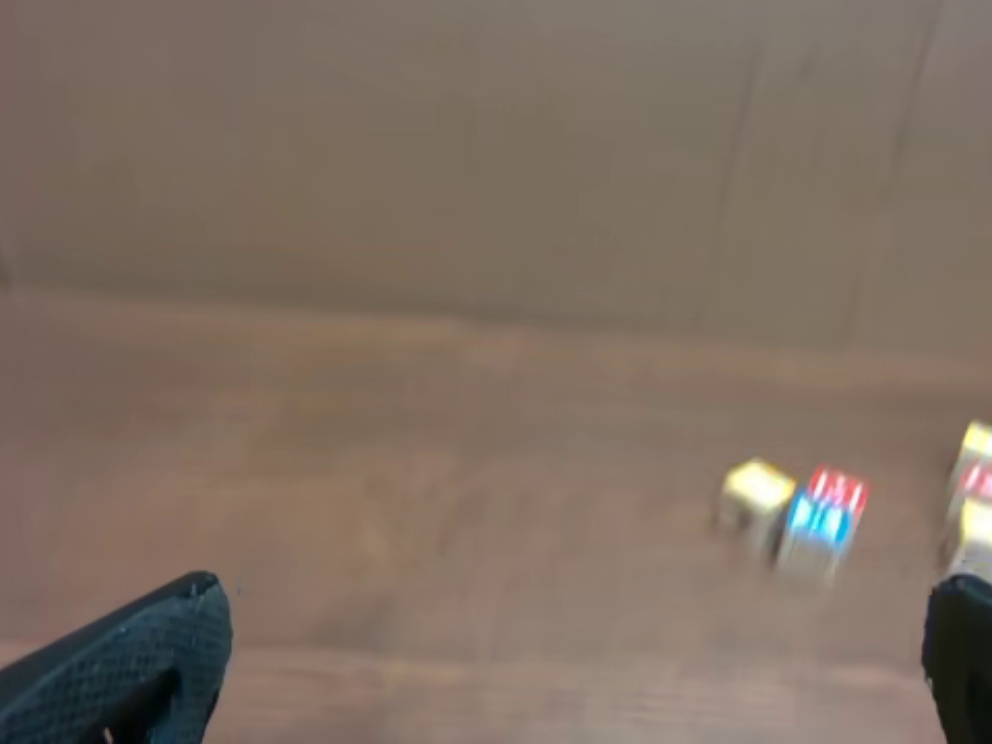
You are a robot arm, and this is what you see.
How far apart sideways are the gripper tips and the red-edged block at column 842, row 488, and in what direction?
A: 15 centimetres right
B: 15 centimetres left
A
How far forward, along the gripper's axis, is the red-edged block at column 842, row 488 from the tips of the jaws?
A: 24 centimetres
B: 92 centimetres
C: 47 centimetres
D: 179 centimetres
A
